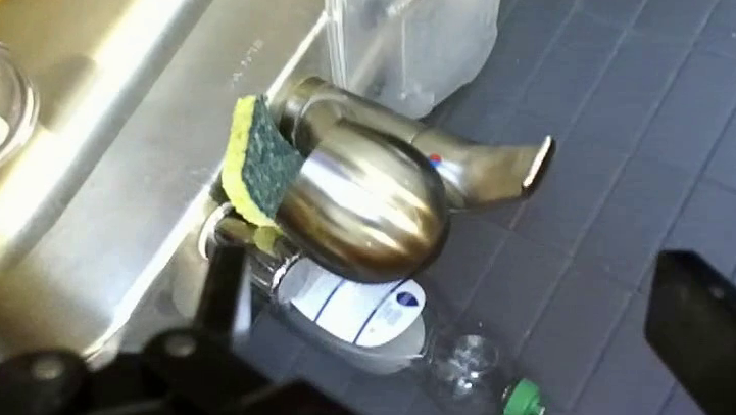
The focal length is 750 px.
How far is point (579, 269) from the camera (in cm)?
54.5
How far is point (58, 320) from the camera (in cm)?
48.7
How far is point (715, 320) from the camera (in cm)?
13.7
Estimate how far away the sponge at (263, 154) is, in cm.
47.9
